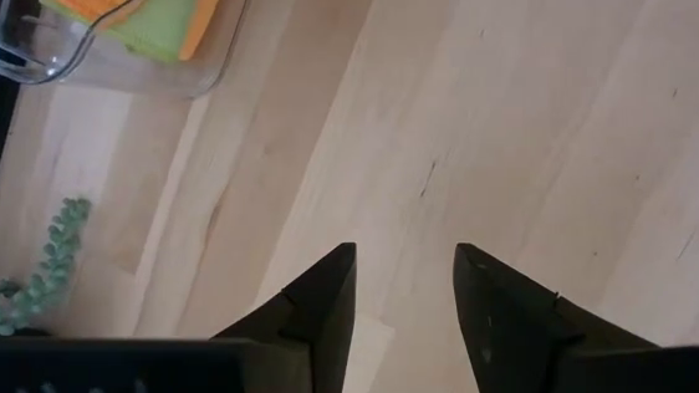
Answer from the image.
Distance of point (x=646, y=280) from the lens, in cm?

21.1 cm

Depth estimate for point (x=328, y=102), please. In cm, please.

25.2 cm

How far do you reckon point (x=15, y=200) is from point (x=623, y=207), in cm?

42.6 cm

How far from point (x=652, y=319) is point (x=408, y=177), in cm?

15.6 cm

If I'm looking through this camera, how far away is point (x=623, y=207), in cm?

21.1 cm

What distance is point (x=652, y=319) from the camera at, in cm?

21.1 cm

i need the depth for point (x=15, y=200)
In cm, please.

32.6 cm

